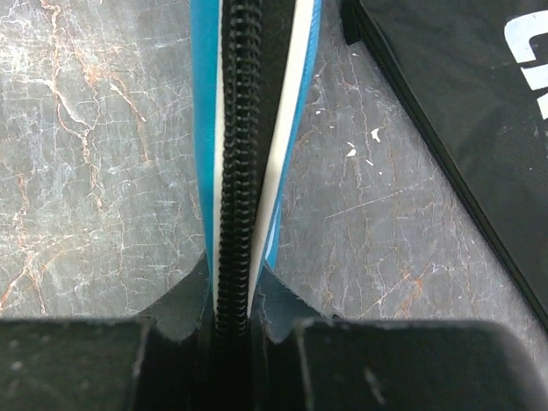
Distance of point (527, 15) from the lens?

11.6in.

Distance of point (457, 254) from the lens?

13.7in.

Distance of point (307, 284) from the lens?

12.1in.

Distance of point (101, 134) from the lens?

9.9in.

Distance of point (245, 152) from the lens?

2.8in.

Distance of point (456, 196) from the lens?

13.4in.

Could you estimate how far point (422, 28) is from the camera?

11.4in.

